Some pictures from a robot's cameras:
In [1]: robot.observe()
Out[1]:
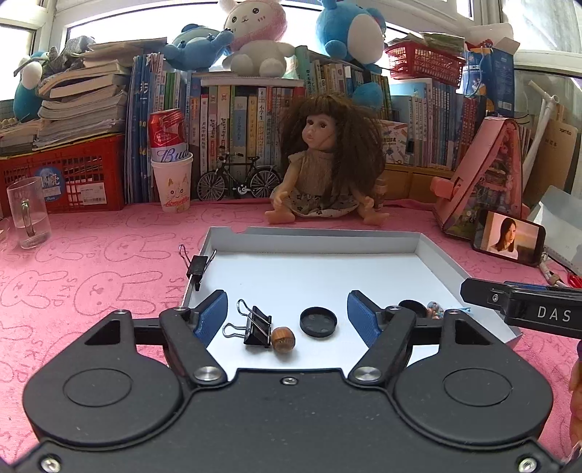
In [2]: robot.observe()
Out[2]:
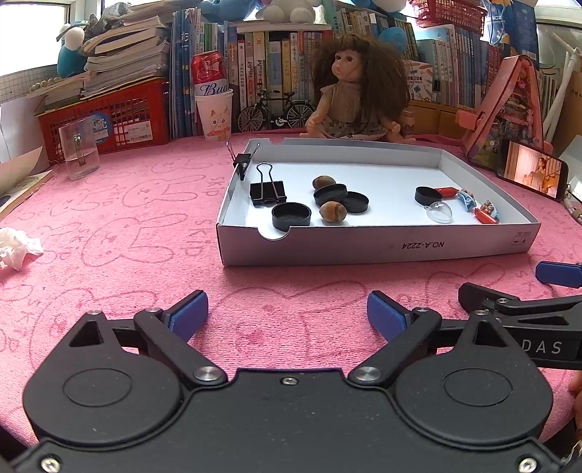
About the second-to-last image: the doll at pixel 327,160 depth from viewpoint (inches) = 18
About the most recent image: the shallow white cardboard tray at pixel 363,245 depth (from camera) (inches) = 7
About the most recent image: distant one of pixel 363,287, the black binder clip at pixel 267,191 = black binder clip at pixel 267,191
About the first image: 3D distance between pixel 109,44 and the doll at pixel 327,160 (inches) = 20
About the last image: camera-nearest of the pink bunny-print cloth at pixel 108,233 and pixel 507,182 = pink bunny-print cloth at pixel 108,233
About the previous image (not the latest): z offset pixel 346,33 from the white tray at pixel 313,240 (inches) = 5
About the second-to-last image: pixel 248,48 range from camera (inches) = 20
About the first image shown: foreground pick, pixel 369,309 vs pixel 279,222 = pixel 369,309
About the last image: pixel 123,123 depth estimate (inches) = 19
